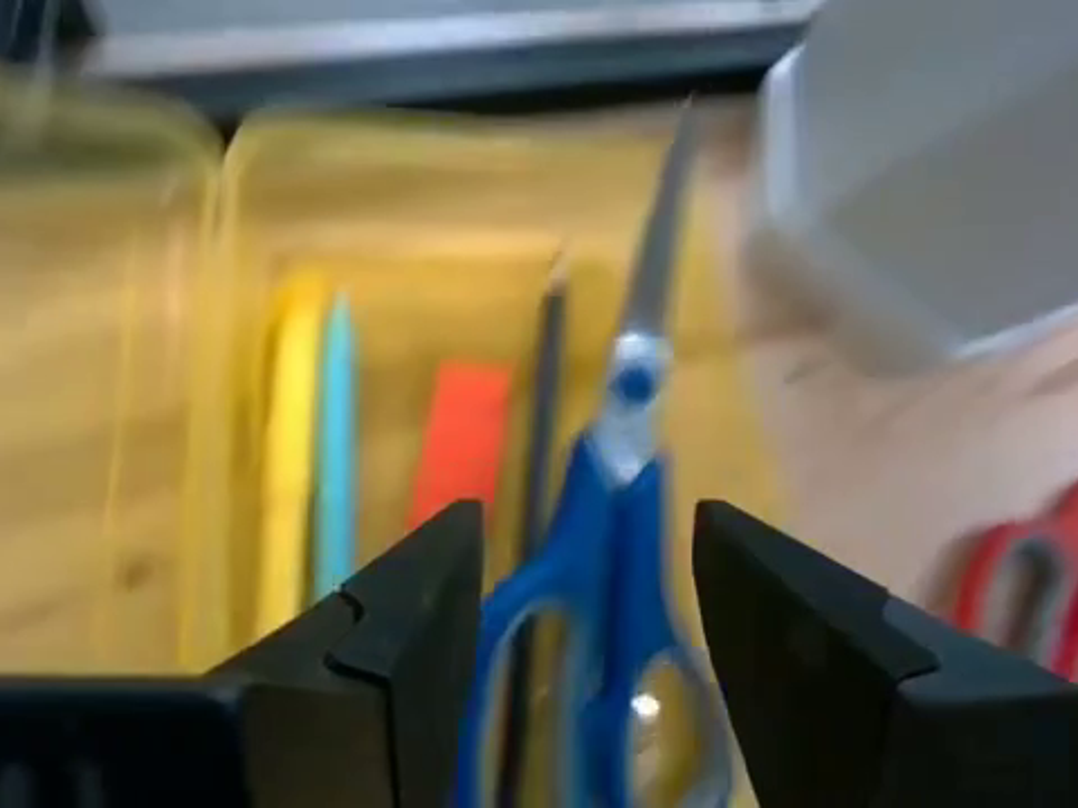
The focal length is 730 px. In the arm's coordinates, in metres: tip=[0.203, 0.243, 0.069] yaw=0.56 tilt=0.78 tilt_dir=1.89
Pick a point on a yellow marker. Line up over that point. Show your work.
Yellow marker: at (288, 456)
Spot straight below the gripper: (499, 614)
Gap right in the picture ~ -0.056 m
Gap up in the picture ~ 0.034 m
Picture right, in the arm's axes = (cos(yaw), sin(yaw)) = (cos(0.56), sin(0.56)) = (0.847, 0.531)
Picture up, in the arm's axes = (-sin(yaw), cos(yaw)) = (-0.531, 0.847)
Move = gap right * picture right + gap up * picture up = -0.056 * (0.847, 0.531) + 0.034 * (-0.531, 0.847) = (-0.065, -0.001) m
Goal = tip + move = (0.203, 0.243) + (-0.065, -0.001) = (0.138, 0.242) m
Length of the move = sqrt((-0.065)**2 + (-0.001)**2) = 0.065 m
Lined up before the move (within 0.02 m)? 0.065 >= 0.02, so no
